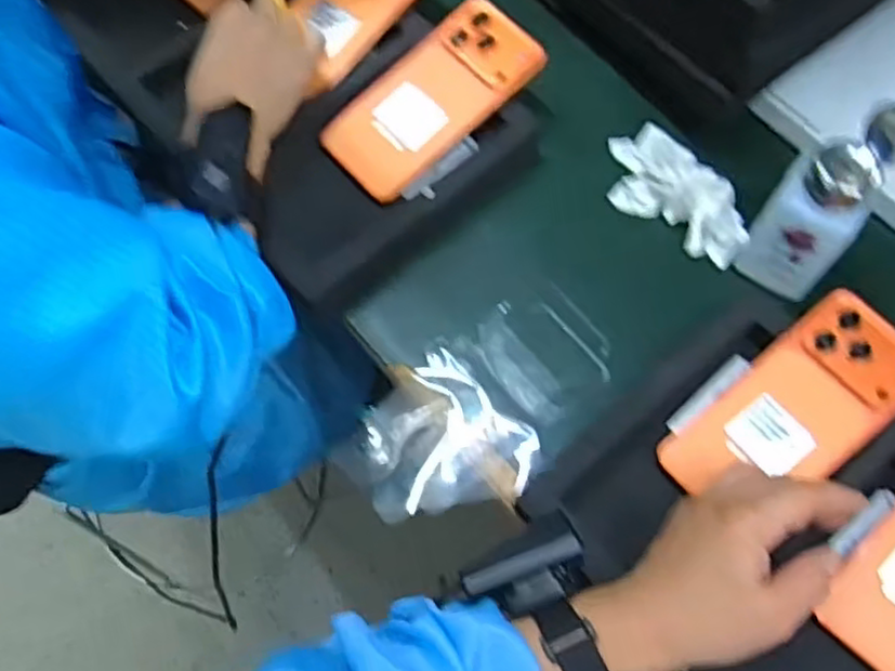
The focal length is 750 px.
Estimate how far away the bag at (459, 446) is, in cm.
51.8
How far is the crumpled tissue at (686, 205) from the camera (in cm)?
55.7
